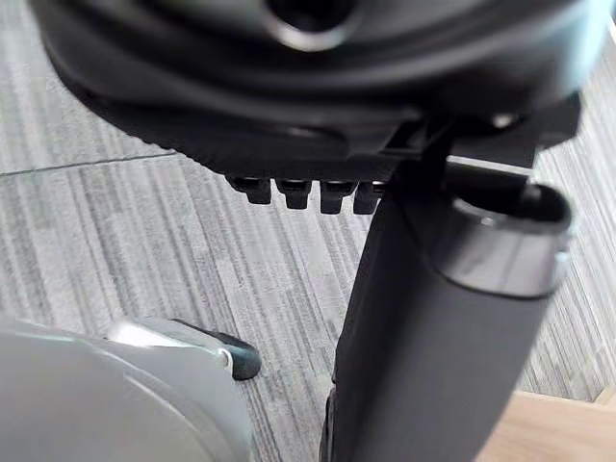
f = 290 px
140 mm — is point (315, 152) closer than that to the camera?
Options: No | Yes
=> Yes
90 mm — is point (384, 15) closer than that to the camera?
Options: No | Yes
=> Yes
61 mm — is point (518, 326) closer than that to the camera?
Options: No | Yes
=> Yes
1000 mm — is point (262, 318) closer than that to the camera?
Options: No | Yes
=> Yes
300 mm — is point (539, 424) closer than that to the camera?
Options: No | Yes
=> No
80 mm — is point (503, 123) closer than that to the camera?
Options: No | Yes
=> Yes
